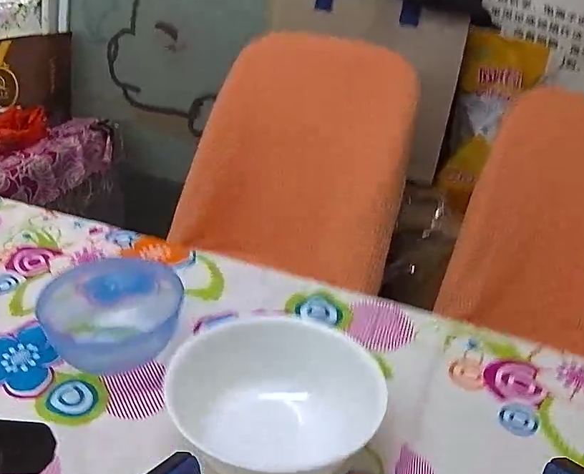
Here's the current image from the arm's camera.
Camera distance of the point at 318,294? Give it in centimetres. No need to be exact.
42 centimetres.

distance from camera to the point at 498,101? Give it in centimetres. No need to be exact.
105 centimetres.

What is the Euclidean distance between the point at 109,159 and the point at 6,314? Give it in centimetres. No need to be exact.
124 centimetres.

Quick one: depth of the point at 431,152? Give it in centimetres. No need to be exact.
105 centimetres.

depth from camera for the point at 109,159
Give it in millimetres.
1535 millimetres.

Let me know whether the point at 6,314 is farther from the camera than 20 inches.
No.

